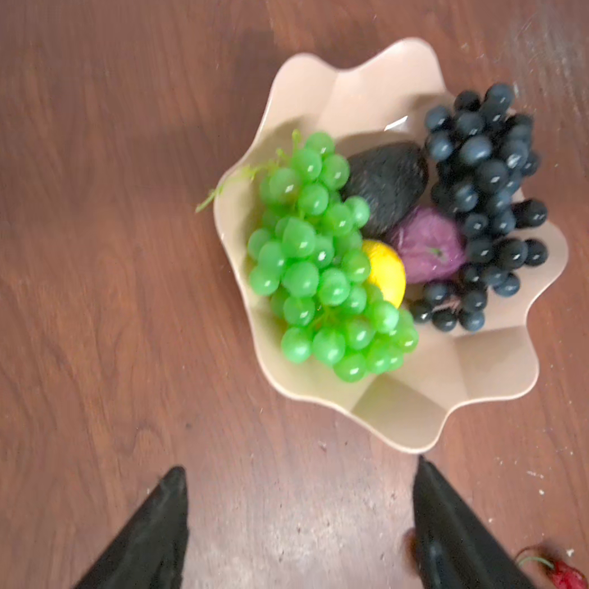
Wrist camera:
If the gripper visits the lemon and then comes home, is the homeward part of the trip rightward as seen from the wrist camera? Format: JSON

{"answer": "no"}

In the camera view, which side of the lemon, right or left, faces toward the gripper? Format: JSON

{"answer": "left"}

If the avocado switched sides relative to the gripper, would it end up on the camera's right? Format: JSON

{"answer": "no"}

